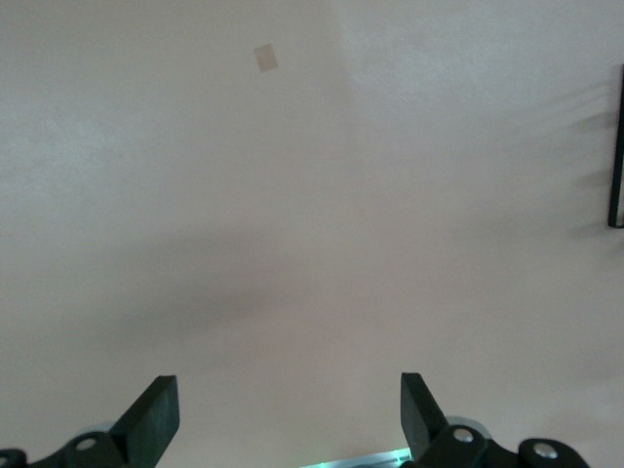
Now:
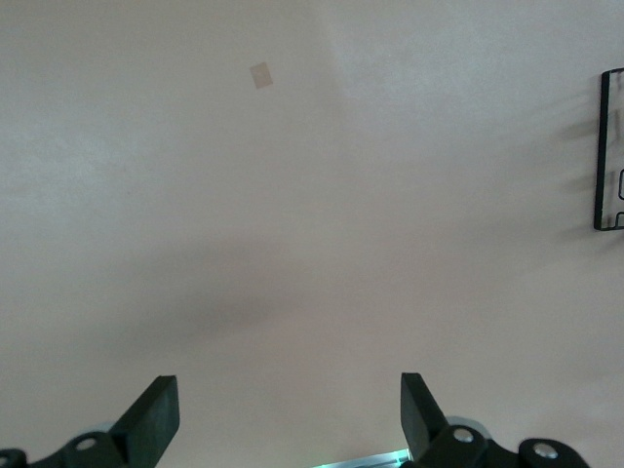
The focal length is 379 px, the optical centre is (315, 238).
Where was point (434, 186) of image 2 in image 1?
[444, 179]
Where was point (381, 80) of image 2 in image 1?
[392, 65]
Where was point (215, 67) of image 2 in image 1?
[217, 48]
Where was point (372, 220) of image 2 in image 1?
[379, 213]
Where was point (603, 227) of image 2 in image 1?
[617, 224]
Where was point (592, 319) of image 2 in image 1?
[602, 319]
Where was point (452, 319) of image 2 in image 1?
[459, 316]
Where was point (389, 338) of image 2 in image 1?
[393, 336]
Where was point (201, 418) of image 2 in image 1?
[198, 415]
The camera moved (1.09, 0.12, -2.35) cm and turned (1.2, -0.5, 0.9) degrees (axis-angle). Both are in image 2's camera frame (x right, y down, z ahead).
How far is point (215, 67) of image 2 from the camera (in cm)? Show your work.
Match in image 1: (217, 48)
Lens distortion: small
With the camera's turn undone = (217, 48) rotated by (-1.2, 0.5, -0.9) degrees = (219, 60)
Disparity in y = 60 - 67 = -7 px, too small to triangulate
Depth by eye ≈ 50.7 cm
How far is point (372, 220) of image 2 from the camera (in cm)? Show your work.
Match in image 1: (379, 213)
Lens distortion: small
With the camera's turn undone = (379, 213) rotated by (-1.2, 0.5, -0.9) degrees = (382, 220)
Disparity in x = 382 - 372 = 10 px
Pixels from centre = 382 - 315 = 67 px
Depth = (focal length * move right - pixels from centre * move ahead) / disparity = (379 * 1.09 - 67 * (-2.35)) / 10 = (413.11 - (-157.45)) / 10 = 570.56 / 10 = 57.1 cm
